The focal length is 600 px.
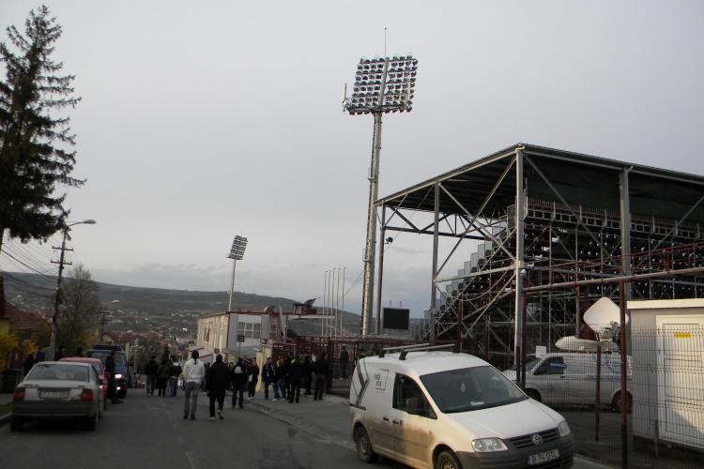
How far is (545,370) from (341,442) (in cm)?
532

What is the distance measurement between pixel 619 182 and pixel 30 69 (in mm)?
24597

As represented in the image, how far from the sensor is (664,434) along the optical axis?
9.70 meters

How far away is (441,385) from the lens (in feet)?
28.7

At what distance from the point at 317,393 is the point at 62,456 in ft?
41.9

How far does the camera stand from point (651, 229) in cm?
2781

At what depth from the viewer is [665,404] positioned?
974 centimetres

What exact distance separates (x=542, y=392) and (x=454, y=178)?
15168 mm

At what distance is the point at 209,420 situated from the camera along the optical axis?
50.3ft

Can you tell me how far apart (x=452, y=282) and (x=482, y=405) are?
2282 centimetres

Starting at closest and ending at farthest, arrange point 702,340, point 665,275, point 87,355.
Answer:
1. point 702,340
2. point 665,275
3. point 87,355

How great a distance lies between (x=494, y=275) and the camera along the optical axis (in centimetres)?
3028

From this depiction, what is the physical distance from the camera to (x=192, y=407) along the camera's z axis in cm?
1524

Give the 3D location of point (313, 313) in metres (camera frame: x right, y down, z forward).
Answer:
(-4.57, 9.30, 70.00)

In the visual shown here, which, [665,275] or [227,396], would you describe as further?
[227,396]

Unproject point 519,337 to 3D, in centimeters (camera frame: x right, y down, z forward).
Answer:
(572, 351, 2039)

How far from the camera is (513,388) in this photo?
8.95m

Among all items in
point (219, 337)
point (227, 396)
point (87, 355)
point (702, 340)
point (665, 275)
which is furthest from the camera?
point (219, 337)

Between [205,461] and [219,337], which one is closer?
[205,461]

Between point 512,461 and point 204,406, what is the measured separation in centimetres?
1516

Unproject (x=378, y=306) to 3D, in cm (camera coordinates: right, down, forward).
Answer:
(144, 386, 3212)

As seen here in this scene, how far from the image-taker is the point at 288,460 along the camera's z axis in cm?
994

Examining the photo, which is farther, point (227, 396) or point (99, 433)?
point (227, 396)
